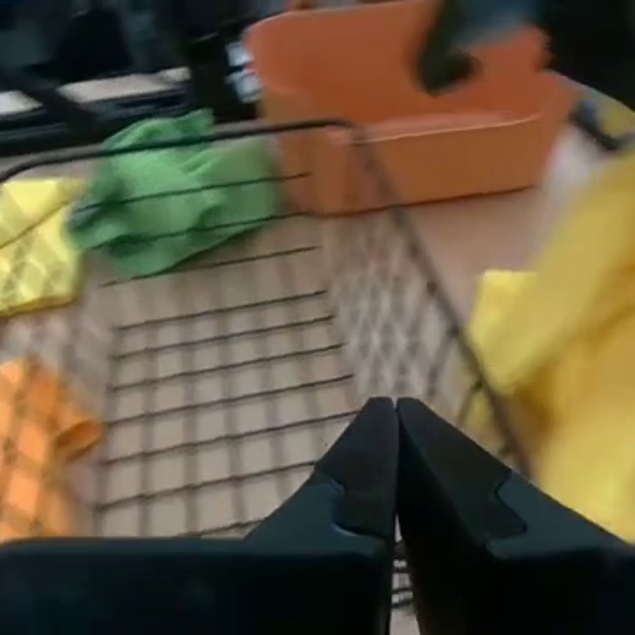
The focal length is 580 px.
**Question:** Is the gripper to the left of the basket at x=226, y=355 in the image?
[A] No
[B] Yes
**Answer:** A

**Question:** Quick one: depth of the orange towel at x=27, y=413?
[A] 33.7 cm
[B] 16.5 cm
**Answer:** A

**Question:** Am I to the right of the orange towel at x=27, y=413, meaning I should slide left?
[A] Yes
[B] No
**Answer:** A

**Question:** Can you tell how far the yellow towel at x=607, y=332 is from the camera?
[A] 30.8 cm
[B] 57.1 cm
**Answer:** A

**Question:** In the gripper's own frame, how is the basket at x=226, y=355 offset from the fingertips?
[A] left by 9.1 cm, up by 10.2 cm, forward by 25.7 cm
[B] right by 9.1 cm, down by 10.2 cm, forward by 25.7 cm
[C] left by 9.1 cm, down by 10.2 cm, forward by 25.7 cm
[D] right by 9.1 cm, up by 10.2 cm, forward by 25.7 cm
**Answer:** C

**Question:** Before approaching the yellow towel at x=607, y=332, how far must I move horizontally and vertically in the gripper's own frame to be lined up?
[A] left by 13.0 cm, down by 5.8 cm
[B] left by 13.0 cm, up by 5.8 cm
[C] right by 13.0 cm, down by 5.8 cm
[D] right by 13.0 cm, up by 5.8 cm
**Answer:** C

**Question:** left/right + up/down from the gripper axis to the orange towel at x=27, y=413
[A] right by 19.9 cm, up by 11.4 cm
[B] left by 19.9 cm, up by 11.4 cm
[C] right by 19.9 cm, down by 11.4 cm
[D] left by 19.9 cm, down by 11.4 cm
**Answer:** D

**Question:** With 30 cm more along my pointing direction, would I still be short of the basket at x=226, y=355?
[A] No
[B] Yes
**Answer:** A

